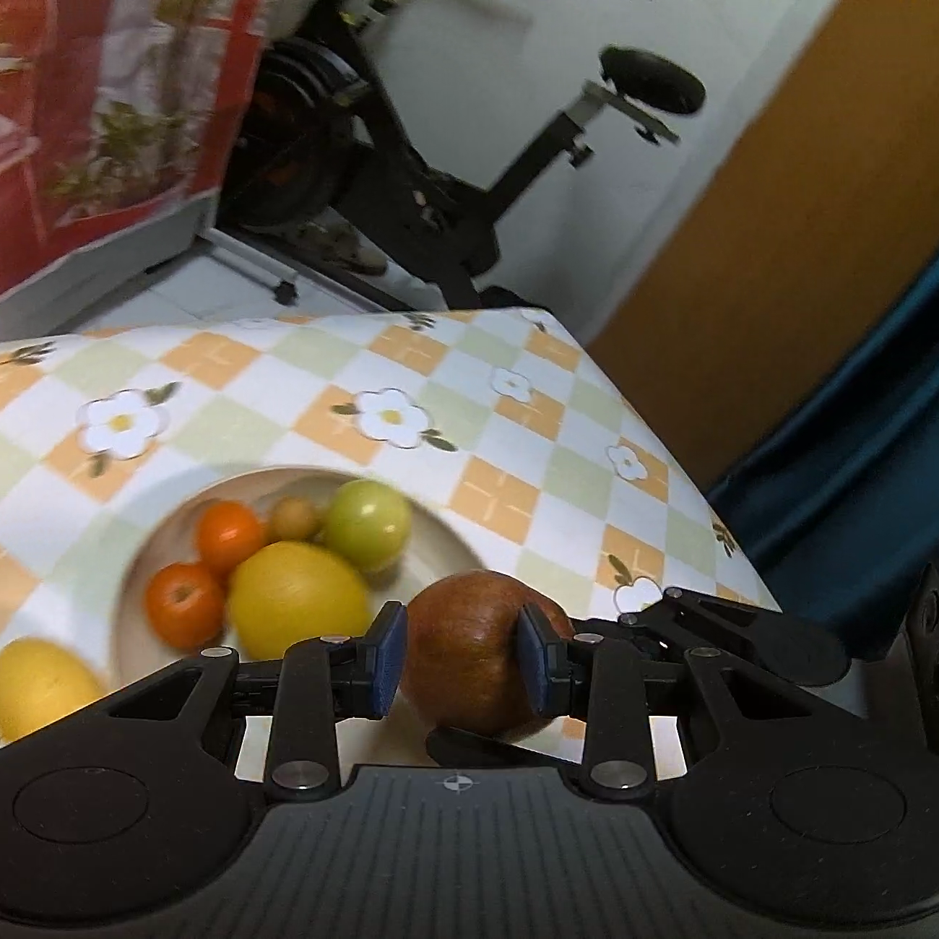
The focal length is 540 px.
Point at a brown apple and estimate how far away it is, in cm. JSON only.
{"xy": [460, 676], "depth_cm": 15.1}
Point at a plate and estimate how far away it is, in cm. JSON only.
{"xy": [435, 552], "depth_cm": 29.4}
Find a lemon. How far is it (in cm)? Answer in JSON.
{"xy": [295, 591], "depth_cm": 20.6}
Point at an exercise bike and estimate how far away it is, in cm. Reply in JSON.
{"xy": [303, 157], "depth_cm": 100.0}
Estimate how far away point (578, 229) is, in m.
1.210
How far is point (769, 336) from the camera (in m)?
0.673
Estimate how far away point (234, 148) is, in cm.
100.8
